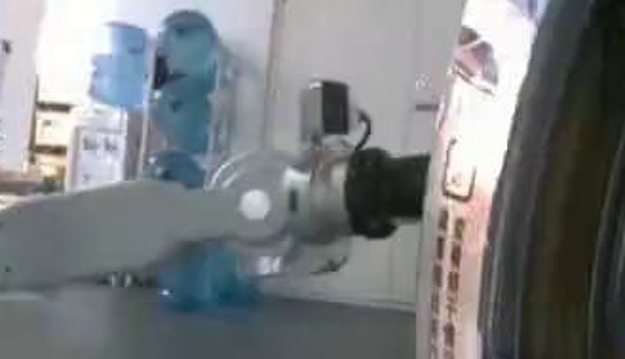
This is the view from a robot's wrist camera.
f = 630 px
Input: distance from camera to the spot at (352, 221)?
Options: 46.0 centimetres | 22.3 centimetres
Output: 46.0 centimetres
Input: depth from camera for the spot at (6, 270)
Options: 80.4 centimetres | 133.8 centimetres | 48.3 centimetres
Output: 48.3 centimetres
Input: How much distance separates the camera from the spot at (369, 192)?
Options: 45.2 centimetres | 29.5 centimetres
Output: 45.2 centimetres
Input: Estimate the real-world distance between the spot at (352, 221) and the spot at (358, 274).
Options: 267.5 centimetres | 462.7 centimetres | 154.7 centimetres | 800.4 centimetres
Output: 267.5 centimetres
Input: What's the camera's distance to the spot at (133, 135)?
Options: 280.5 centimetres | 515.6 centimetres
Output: 280.5 centimetres
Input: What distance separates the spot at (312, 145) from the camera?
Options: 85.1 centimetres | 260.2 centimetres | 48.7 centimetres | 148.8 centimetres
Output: 48.7 centimetres
